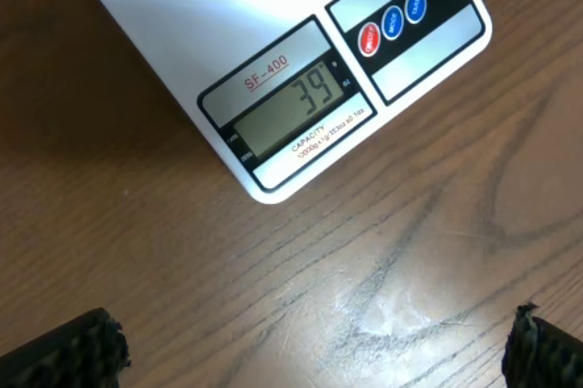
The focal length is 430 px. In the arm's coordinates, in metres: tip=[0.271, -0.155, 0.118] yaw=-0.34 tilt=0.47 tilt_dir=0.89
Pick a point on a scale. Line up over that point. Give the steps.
Scale: at (295, 44)
Going straight down, the gripper lands at: (273, 252)
Error right in the picture ≈ 0.007 m
Error up in the picture ≈ 0.099 m
Picture right, in the arm's axes = (cos(yaw), sin(yaw)) = (cos(-0.34), sin(-0.34)) = (0.943, -0.333)
Picture up, in the arm's axes = (-sin(yaw), cos(yaw)) = (0.333, 0.943)
Move = error right × picture right + error up × picture up = 0.007 × (0.943, -0.333) + 0.099 × (0.333, 0.943) = (0.040, 0.091) m
Goal = tip + move = (0.271, -0.155) + (0.040, 0.091) = (0.311, -0.064) m
Distance to move = √(0.040² + 0.091²) = 0.099 m
Lined up already (within 0.02 m)? 0.099 ≥ 0.02, so no
